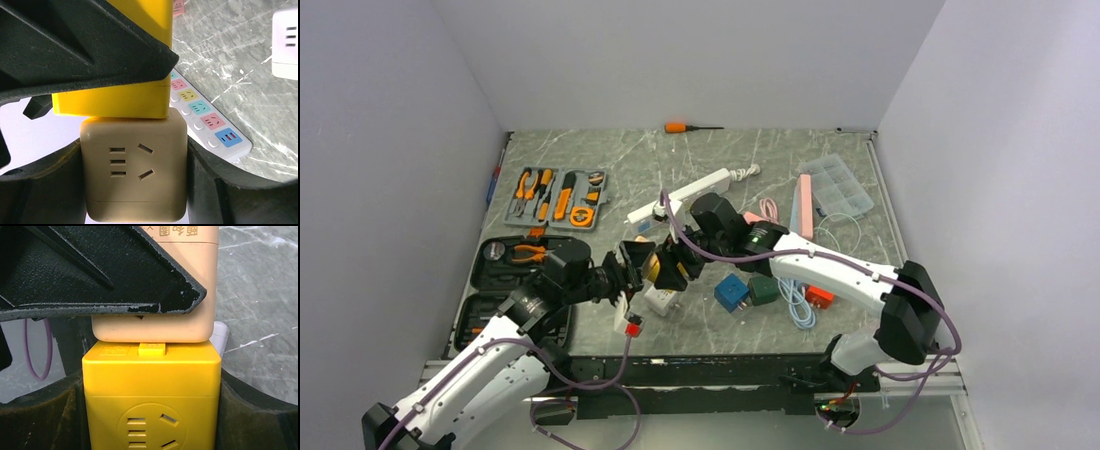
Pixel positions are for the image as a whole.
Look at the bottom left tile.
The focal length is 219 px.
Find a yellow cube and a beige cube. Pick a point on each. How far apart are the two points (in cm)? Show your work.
Yellow cube: pixel (151, 379), depth ≈ 8.8 cm
Beige cube: pixel (153, 321), depth ≈ 9.4 cm
Offset across the image ≈ 2.4 cm
Depth offset = 9.4 − 8.8 = 0.6 cm
Distance = √(offset across the image² + depth offset²) = √(2.4² + 0.6²) = 2.5 cm
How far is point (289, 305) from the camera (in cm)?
27.5
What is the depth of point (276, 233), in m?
0.285
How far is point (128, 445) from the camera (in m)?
0.094
